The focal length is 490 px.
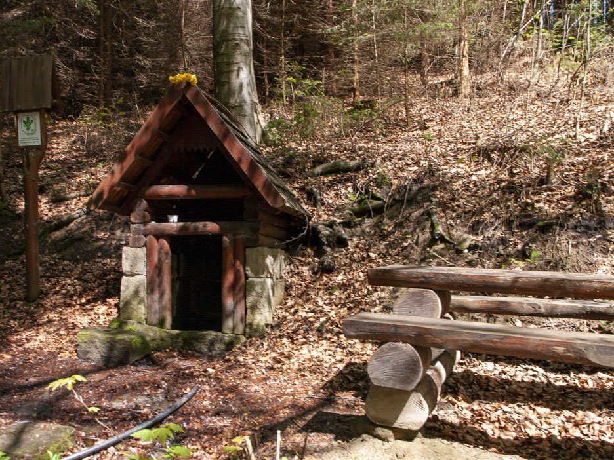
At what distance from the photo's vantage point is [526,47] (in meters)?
12.4

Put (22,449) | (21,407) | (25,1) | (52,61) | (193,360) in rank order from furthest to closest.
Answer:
(25,1) → (52,61) → (193,360) → (21,407) → (22,449)

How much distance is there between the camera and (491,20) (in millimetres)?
13861

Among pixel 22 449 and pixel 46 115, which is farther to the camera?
pixel 46 115

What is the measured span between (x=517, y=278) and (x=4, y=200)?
10.1 metres

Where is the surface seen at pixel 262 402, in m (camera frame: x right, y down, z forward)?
(-0.44, 1.67, 4.66)

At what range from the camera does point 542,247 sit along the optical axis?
20.8ft

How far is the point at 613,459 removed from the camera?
361 cm

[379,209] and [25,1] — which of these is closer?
[379,209]

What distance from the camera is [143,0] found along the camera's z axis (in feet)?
47.5

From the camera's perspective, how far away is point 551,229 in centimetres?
647

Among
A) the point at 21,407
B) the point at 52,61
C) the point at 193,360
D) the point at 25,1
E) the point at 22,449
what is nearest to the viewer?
the point at 22,449

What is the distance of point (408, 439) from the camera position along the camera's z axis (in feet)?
12.3

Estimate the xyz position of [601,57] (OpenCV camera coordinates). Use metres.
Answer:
(5.81, -3.40, 10.42)

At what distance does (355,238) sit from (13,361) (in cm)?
491

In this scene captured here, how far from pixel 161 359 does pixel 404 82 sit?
1047 centimetres

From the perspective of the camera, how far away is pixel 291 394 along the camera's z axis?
4.82m

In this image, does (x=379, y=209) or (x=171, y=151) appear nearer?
(x=171, y=151)

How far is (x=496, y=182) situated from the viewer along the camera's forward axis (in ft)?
25.2

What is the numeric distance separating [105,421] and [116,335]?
74.3 inches

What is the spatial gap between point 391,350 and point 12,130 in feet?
41.2

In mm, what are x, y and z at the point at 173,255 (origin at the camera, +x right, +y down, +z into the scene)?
(-2040, 398, 7348)

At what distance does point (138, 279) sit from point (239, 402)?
267 cm
